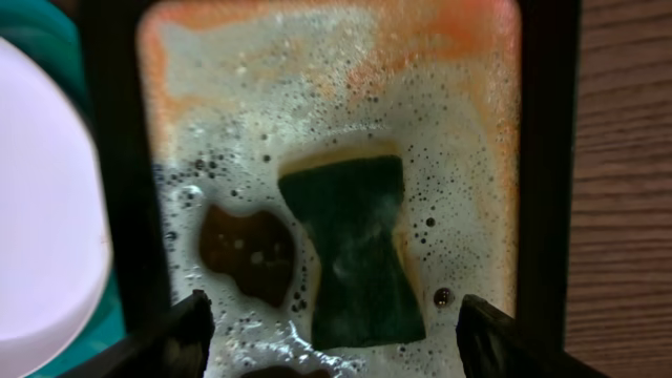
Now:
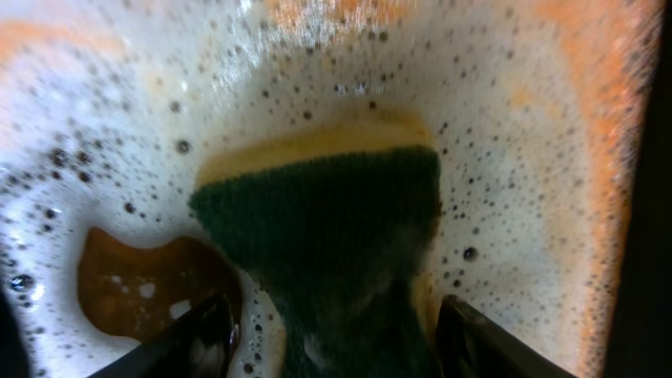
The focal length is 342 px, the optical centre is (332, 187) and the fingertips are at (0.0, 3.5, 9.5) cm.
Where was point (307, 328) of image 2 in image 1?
[334, 253]
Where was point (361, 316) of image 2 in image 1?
[364, 247]
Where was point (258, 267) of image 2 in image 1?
[309, 219]
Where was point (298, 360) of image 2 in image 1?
[329, 276]
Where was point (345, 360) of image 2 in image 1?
[355, 273]
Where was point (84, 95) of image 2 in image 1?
[217, 131]
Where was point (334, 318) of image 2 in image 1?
[349, 247]
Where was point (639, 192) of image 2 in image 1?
[523, 184]
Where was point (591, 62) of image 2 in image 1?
[490, 112]
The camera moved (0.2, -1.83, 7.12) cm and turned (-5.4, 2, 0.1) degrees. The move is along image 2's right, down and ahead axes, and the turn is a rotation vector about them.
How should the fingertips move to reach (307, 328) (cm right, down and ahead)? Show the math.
In image 1: (334, 253)
Lens distortion: small
Without the rotation = (334, 253) rotated by (5.4, -2, -0.1) degrees = (322, 220)
Parallax in y = 220 - 328 = -108 px
Pixels from centre = 220 - 187 = 33 px
Depth = (focal length * move down - pixels from centre * move ahead) / parallax = (342 * (-1.83) - 33 * 7.12) / (-108) = (-625.86 - 234.96) / (-108) = -860.82 / (-108) = 8.0 cm
Right of the camera = (x - centre x) * depth / focal length = (307 - 332) * 8.0 / 342 = -0.6 cm
Down from the camera = (y - centre y) * depth / focal length = (328 - 187) * 8.0 / 342 = 3.3 cm
From the fingertips = (right, down, depth) - fingertips = (-0.6, 3.3, 8.0) - (0.0, 3.5, 9.5) = (-0.6, -0.2, -1.5) cm
Between the fingers? yes
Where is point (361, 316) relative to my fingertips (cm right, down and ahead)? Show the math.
In image 1: (364, 247)
Lens distortion: small
Without the rotation = (364, 247) rotated by (5.4, -2, -0.1) degrees = (352, 214)
Parallax in y = 214 - 316 = -102 px
Pixels from centre = 214 - 187 = 27 px
Depth = (focal length * move down - pixels from centre * move ahead) / parallax = (342 * (-1.83) - 27 * 7.12) / (-102) = (-625.86 - 192.24) / (-102) = -818.1 / (-102) = 8.0 cm
Right of the camera = (x - centre x) * depth / focal length = (361 - 332) * 8.0 / 342 = 0.7 cm
Down from the camera = (y - centre y) * depth / focal length = (316 - 187) * 8.0 / 342 = 3.0 cm
From the fingertips = (right, down, depth) - fingertips = (0.7, 3.0, 8.0) - (0.0, 3.5, 9.5) = (0.7, -0.5, -1.5) cm
Between the fingers? maybe
